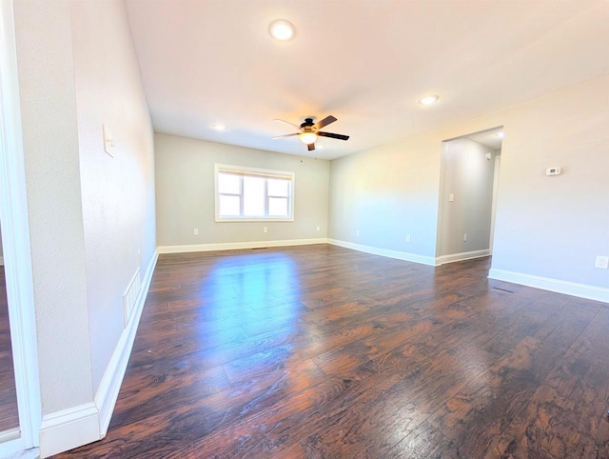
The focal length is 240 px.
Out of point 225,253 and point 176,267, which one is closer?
point 176,267

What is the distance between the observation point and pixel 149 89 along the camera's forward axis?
2.85 meters

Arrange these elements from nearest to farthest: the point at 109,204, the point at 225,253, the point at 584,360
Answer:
the point at 109,204, the point at 584,360, the point at 225,253

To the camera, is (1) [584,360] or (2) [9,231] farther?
(1) [584,360]

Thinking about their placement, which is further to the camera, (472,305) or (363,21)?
(472,305)

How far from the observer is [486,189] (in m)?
5.04

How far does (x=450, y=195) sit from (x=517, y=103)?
161 centimetres

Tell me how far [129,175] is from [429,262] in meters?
4.46

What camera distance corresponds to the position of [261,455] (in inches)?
35.2

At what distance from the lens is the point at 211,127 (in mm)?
4117

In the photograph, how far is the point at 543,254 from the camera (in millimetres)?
2961

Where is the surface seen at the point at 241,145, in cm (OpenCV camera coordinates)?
(-141, -188, 525)

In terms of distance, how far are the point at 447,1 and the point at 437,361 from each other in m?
2.35

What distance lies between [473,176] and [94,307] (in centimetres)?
580

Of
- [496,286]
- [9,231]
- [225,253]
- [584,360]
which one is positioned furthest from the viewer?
[225,253]

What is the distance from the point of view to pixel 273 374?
1.35 metres

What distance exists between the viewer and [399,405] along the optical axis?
3.77 ft

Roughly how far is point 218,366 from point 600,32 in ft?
12.1

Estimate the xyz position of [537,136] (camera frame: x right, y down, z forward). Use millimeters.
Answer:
(2923, -1166, 2963)

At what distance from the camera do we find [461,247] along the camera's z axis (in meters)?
4.68

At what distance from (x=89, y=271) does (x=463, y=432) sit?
5.52ft

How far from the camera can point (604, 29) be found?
5.90 feet

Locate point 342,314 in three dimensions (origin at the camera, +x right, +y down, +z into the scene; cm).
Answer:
(34, 77, 214)
